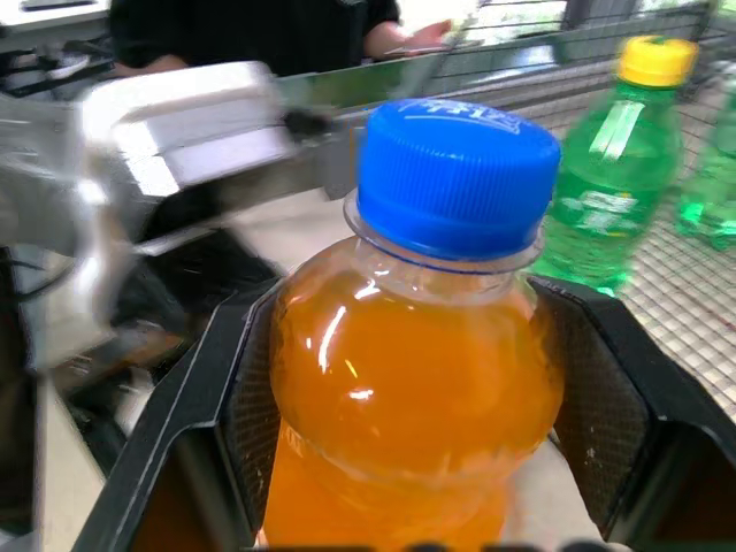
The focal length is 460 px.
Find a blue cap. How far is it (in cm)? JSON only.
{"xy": [455, 183], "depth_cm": 5.9}
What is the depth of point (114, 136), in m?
0.096
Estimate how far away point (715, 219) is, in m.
0.329
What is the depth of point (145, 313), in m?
0.133
